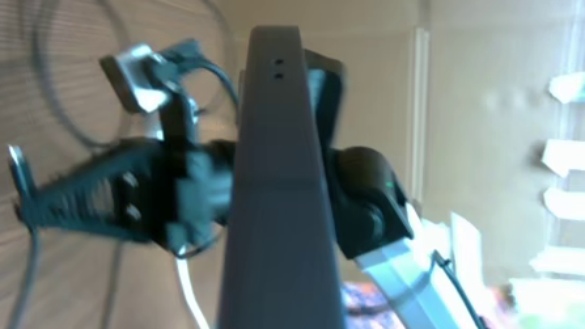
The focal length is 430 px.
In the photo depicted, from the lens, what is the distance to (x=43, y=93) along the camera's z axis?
1.373ft

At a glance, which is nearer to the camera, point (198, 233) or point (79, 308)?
point (198, 233)

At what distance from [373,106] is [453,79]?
17.4 centimetres

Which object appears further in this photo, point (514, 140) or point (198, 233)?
point (514, 140)

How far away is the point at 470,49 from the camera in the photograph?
0.913 meters

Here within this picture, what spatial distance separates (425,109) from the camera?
947 millimetres

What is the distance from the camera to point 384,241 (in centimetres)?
33.9

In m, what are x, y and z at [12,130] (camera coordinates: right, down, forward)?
(-0.253, -0.031, 0.376)

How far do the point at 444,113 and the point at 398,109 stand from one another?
9.7 centimetres

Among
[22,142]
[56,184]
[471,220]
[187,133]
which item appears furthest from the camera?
[471,220]

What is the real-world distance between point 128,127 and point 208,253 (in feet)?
1.234

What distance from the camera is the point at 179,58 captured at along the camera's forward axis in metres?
0.279

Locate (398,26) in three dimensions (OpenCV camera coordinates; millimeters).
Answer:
(224, -290, 929)

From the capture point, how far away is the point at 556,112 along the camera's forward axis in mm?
909

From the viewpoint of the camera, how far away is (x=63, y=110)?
1.461 ft

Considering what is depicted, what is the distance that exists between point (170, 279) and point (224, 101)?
456 mm

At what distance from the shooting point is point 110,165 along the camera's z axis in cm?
25.9

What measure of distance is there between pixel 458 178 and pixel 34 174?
2.754 feet

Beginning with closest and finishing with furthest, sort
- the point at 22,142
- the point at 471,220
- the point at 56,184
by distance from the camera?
1. the point at 56,184
2. the point at 22,142
3. the point at 471,220

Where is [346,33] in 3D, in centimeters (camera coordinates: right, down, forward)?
(11.6, -28.3, 94.8)

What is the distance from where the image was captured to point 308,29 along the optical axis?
95.9 cm

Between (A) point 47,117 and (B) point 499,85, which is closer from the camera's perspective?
(A) point 47,117

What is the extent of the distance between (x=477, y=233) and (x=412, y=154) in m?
0.240
